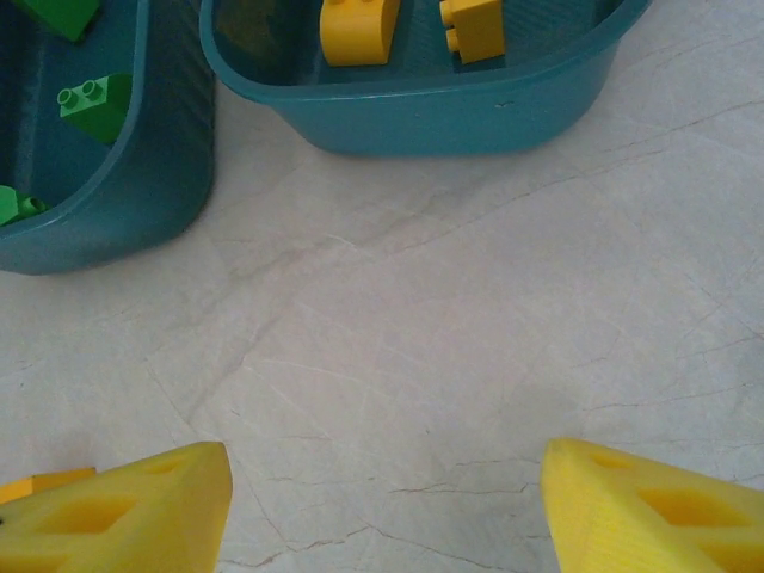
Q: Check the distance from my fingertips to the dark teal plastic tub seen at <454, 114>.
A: ~119 mm
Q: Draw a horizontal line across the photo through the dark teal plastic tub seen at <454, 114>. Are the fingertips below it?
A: yes
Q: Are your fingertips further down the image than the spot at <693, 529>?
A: no
